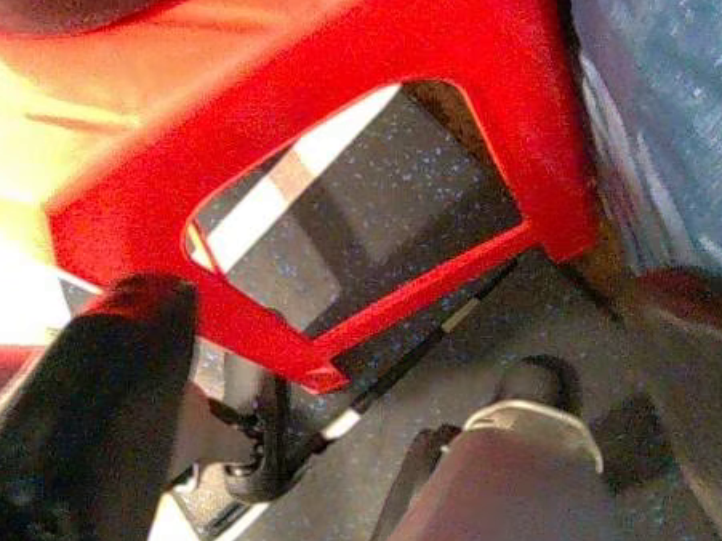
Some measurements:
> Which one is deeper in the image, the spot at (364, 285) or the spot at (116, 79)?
It's the spot at (364, 285).
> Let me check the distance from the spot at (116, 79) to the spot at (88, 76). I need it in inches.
Approximately 0.5 in.
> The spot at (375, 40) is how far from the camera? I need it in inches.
Looks like 10.3 in.
